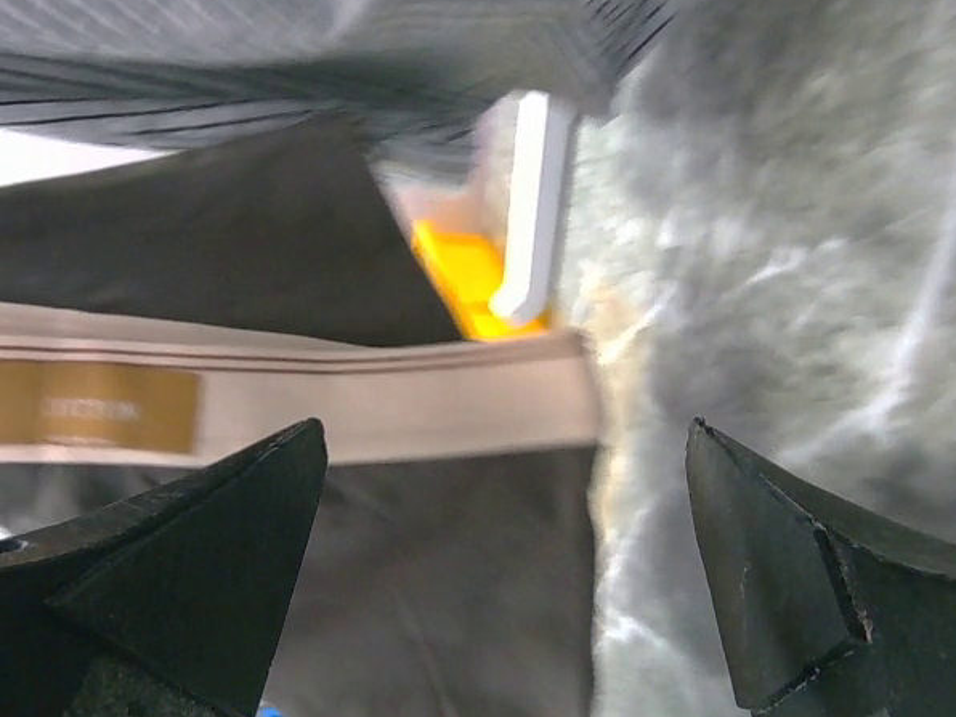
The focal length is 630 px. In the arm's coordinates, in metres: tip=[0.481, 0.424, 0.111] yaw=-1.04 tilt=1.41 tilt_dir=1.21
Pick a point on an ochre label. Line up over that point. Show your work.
Ochre label: at (55, 401)
Where the gripper would land: (827, 425)
Gap right in the image ≈ -0.051 m
Gap up in the image ≈ 0.007 m
Image right, in the arm's axes = (cos(yaw), sin(yaw)) = (cos(-1.04), sin(-1.04)) = (0.506, -0.862)
Image up, in the arm's axes = (-sin(yaw), cos(yaw)) = (0.862, 0.506)
Move = gap right × image right + gap up × image up = -0.051 × (0.506, -0.862) + 0.007 × (0.862, 0.506) = (-0.020, 0.048) m
New position = tip + move = (0.481, 0.424) + (-0.020, 0.048) = (0.461, 0.472) m
Distance to move = √((-0.020)² + 0.048²) = 0.052 m
Lined up to begin with (within 0.02 m)? 0.052 ≥ 0.02, so no
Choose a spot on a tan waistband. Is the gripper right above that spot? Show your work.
Tan waistband: at (113, 400)
Where the gripper would land: (827, 425)
Gap right in the image ≈ -0.048 m
Gap up in the image ≈ 0.006 m
Image right, in the arm's axes = (cos(yaw), sin(yaw)) = (cos(-1.04), sin(-1.04)) = (0.506, -0.862)
Image up, in the arm's axes = (-sin(yaw), cos(yaw)) = (0.862, 0.506)
Move = gap right × image right + gap up × image up = -0.048 × (0.506, -0.862) + 0.006 × (0.862, 0.506) = (-0.019, 0.044) m
New position = tip + move = (0.481, 0.424) + (-0.019, 0.044) = (0.462, 0.468) m
Distance to move = √((-0.019)² + 0.044²) = 0.048 m
Lined up (within 0.02 m)? 0.048 ≥ 0.02, so no
